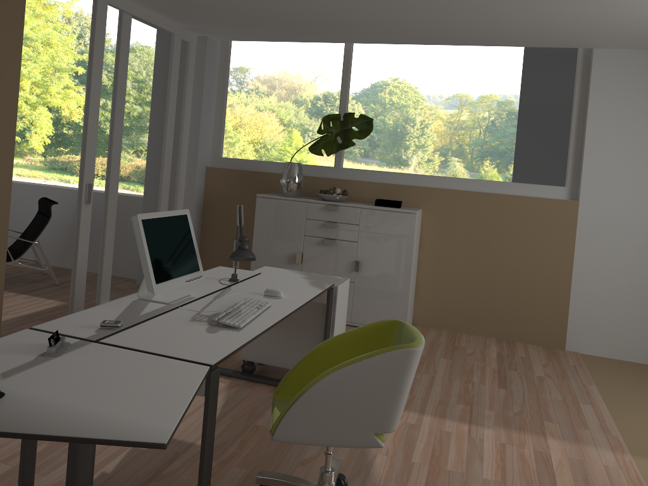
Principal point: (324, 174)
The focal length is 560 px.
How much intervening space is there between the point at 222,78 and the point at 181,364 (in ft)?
14.3

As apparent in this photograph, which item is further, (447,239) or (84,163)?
(447,239)

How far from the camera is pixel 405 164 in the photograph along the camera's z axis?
536 cm

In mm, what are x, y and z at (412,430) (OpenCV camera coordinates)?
(494, 1425, 3093)

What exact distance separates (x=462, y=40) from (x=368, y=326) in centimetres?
332

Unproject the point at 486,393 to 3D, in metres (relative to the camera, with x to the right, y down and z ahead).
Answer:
(1.09, 1.47, 3.71)

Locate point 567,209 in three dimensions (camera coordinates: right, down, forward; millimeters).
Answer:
(2122, 305, 4844)

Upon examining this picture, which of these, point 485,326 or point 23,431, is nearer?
point 23,431

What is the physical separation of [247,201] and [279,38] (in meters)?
1.67

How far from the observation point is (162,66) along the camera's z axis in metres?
5.10

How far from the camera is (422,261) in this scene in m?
5.20

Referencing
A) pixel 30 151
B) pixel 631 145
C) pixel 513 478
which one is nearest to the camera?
pixel 513 478

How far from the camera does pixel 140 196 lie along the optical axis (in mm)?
4962

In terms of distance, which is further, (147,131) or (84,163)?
(147,131)

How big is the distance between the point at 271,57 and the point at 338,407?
4337 mm

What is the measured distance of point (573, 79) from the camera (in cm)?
494

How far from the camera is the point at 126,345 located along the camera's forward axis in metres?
2.08

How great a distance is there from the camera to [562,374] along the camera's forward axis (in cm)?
421

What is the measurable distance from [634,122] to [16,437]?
191 inches

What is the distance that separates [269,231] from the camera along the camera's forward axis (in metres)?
5.24

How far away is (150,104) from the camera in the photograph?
4.98m

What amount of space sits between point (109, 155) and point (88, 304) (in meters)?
1.19

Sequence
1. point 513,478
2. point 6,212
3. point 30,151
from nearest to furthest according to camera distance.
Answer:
point 513,478 < point 6,212 < point 30,151
